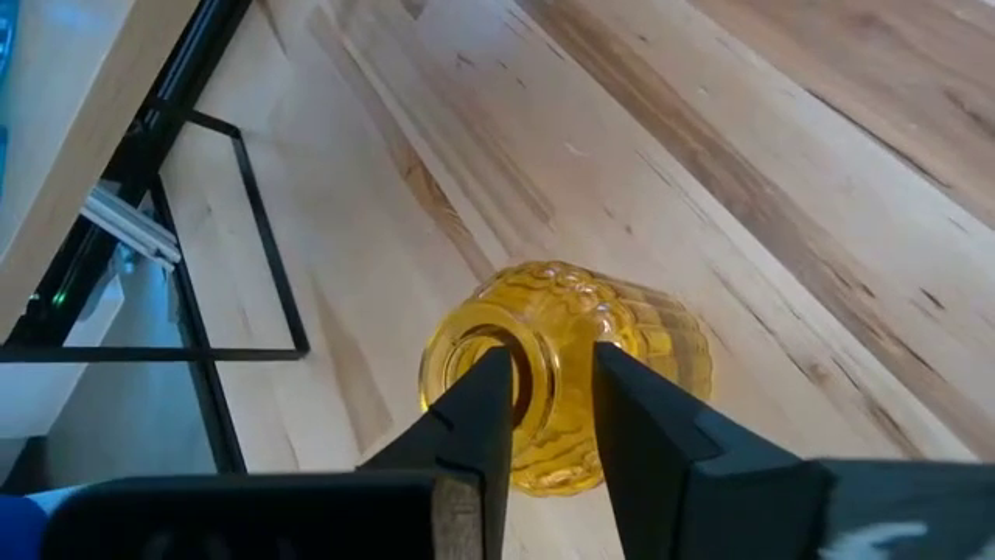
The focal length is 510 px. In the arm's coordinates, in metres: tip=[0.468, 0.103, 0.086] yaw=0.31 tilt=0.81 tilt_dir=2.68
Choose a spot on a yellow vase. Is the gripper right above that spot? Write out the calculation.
Yellow vase: pixel (548, 308)
Spot straight below the gripper: (554, 367)
Error right in the image ≈ 0.001 m
Error up in the image ≈ 0.012 m
Image right, in the arm's axes = (cos(yaw), sin(yaw)) = (cos(0.31), sin(0.31)) = (0.952, 0.305)
Image up, in the arm's axes = (-sin(yaw), cos(yaw)) = (-0.305, 0.952)
Move = error right × image right + error up × image up = 0.001 × (0.952, 0.305) + 0.012 × (-0.305, 0.952) = (-0.003, 0.012) m
Target = tip + move = (0.468, 0.103) + (-0.003, 0.012) = (0.465, 0.115) m
Distance to move = √((-0.003)² + 0.012²) = 0.012 m
Lined up (within 0.02 m)? 0.012 < 0.02, so yes
